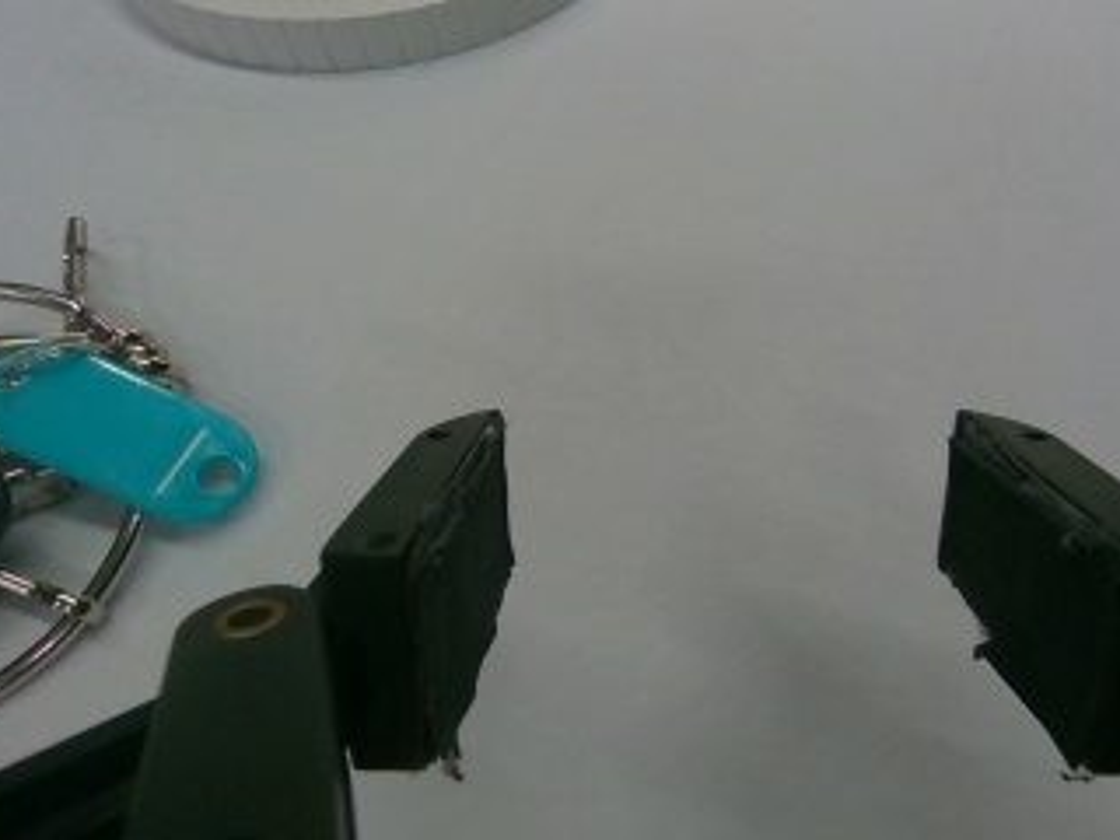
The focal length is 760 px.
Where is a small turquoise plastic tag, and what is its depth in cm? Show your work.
Pixel: (71, 411)
Opposite edges: (91, 488), (140, 380)
Span in pixels = sqrt((140 - 91)^2 + (488 - 380)^2) = 119 px
Actual span ≈ 2.1 cm
Depth = focal length * actual span / span in pixels = 760 * 2.1 / 119 = 13.4 cm
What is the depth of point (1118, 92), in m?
0.214
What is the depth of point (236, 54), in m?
0.215
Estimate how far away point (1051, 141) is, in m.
0.203
